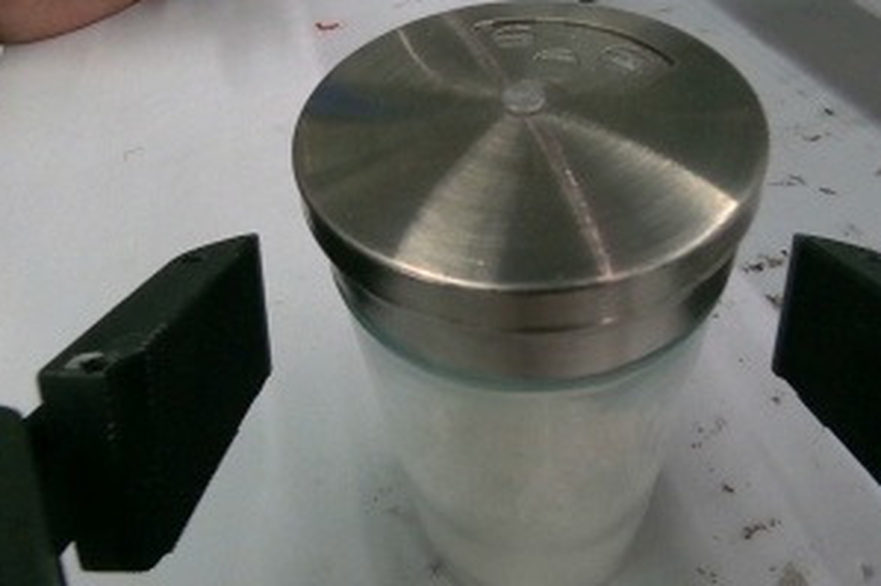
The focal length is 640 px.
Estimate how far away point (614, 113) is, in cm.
6.5
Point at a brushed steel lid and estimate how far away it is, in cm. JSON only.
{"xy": [531, 139], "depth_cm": 6.3}
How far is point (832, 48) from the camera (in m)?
0.247
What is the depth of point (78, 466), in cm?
6.5
